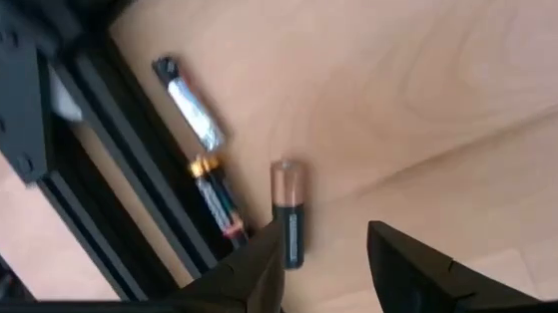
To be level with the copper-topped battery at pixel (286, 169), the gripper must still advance 0.028 metres.
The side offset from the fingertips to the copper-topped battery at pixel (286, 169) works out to 0.015 metres to the left.
